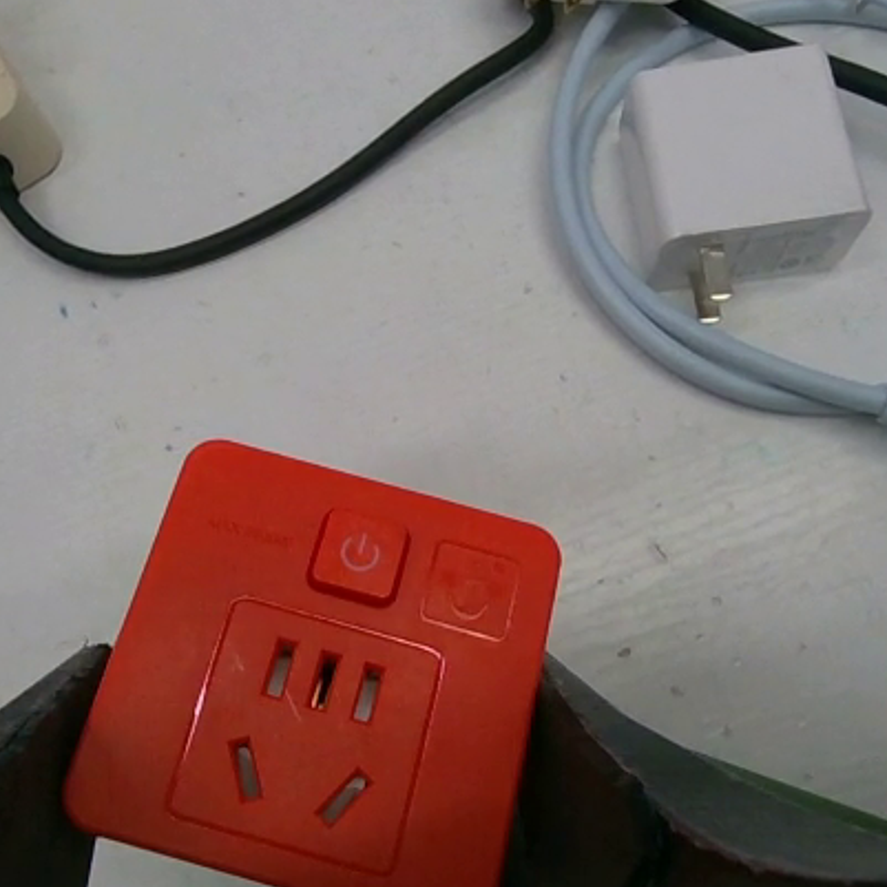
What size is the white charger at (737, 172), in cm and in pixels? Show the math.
Real size ≈ 6.1 cm
Endpoints: (707, 63), (766, 274)
Size in the image = √((766 - 707)² + (274 - 63)²) = 219 px
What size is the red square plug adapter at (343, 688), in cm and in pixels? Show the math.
Real size ≈ 5.6 cm
Endpoints: (124, 627), (524, 739)
Size in the image = √((524 - 124)² + (739 - 627)²) = 415 px
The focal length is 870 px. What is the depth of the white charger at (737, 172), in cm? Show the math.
Distance = focal length × real size / size in the image = 870 × 6.1 / 219 = 24.2 cm
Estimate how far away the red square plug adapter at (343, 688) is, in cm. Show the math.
Distance = focal length × real size / size in the image = 870 × 5.6 / 415 = 11.7 cm
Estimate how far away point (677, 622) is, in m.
0.227
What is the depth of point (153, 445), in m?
0.263
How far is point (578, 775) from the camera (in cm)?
10.9
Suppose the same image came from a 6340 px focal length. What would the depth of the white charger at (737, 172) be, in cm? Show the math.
Distance = focal length × real size / size in the image = 6340 × 6.1 / 219 = 176.6 cm
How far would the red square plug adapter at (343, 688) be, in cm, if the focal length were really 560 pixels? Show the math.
Distance = focal length × real size / size in the image = 560 × 5.6 / 415 = 7.6 cm
